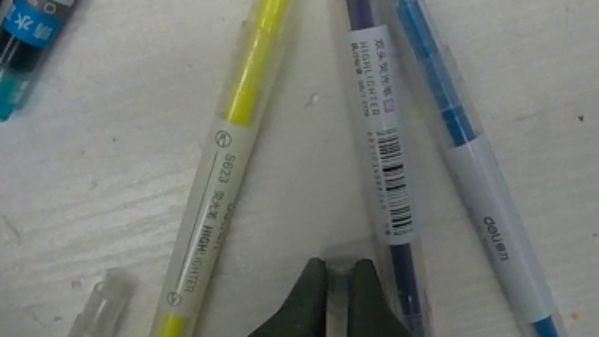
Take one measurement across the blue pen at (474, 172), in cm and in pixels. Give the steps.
Real span ≈ 1.0 cm
Opposite edges: (455, 180), (496, 163)
Span in the image = √((496 − 455)² + (180 − 163)²) = 44 px
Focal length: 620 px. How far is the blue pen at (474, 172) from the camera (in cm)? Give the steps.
Depth = focal length × real span / span in the image = 620 × 1.0 / 44 = 14.1 cm
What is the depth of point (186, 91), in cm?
13.8
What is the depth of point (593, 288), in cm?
15.7
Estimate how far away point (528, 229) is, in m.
0.151
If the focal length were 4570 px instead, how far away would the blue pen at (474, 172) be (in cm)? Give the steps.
Depth = focal length × real span / span in the image = 4570 × 1.0 / 44 = 103.9 cm
